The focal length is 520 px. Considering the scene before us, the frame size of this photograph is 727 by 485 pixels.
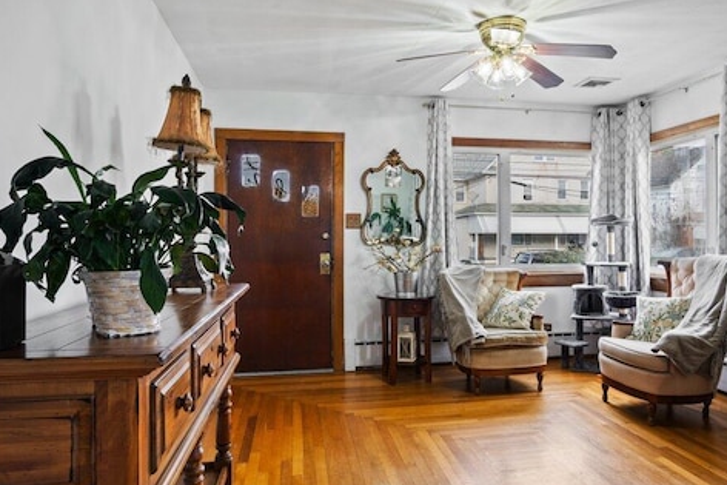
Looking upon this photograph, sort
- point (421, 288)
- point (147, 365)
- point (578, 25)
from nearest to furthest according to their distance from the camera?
point (147, 365) < point (578, 25) < point (421, 288)

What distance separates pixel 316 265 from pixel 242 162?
114cm

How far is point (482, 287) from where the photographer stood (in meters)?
4.58

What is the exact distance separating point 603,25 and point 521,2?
27.4 inches

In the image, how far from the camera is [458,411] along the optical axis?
12.0 ft

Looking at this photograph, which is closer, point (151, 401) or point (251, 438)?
point (151, 401)

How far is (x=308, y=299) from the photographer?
486 cm

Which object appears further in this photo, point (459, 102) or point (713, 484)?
point (459, 102)

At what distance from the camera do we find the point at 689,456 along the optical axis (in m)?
2.79

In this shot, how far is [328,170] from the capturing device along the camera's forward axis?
4875mm

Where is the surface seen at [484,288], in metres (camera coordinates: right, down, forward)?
(1.08, 0.41, 4.58)

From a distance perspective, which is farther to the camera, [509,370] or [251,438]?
[509,370]

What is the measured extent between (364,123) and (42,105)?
3470 millimetres

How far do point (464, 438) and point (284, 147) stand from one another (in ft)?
9.72

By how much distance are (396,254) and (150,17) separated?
2713 mm

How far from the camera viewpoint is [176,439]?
4.06 ft

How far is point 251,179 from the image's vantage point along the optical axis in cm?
482

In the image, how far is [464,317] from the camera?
4.13 m

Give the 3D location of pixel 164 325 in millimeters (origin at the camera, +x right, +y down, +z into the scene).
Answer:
(-476, 200, 1307)

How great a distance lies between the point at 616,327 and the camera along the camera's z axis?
4.00 metres

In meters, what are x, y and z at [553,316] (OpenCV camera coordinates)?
(1.91, 0.74, 5.13)

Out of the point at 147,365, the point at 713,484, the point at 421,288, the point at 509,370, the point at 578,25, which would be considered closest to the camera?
the point at 147,365

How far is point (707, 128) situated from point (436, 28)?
2.59 m
